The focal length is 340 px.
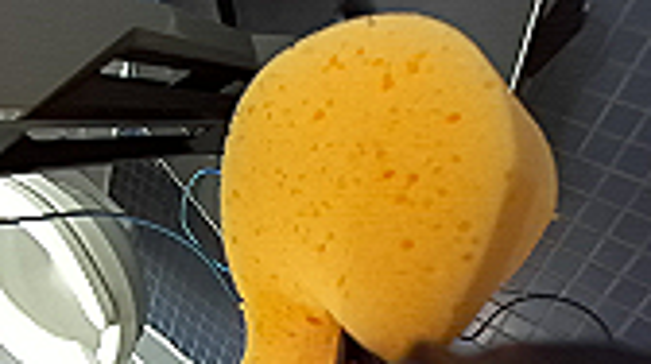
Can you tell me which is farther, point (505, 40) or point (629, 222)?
point (629, 222)

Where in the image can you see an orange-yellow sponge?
(389, 183)

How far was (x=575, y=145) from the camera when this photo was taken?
0.59m

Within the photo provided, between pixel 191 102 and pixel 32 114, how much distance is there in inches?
3.69

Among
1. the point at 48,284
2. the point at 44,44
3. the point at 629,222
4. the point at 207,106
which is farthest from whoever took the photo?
the point at 48,284

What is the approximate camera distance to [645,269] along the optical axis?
1.912 ft

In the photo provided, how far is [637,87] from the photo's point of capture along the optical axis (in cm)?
54.4

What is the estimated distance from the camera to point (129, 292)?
602mm

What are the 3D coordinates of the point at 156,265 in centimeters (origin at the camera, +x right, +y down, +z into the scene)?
(-53.3, 26.9, 112.9)

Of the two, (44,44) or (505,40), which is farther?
(505,40)

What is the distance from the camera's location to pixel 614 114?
0.56 metres

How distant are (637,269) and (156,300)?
4.161 feet

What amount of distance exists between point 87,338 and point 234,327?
0.42 metres

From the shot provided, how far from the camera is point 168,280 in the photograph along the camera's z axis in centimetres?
111.6

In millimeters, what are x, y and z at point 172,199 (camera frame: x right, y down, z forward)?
(-441, 44, 1036)

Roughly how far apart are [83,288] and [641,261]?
3.139 ft

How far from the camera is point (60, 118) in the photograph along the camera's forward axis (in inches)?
6.42

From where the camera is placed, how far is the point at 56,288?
805 mm
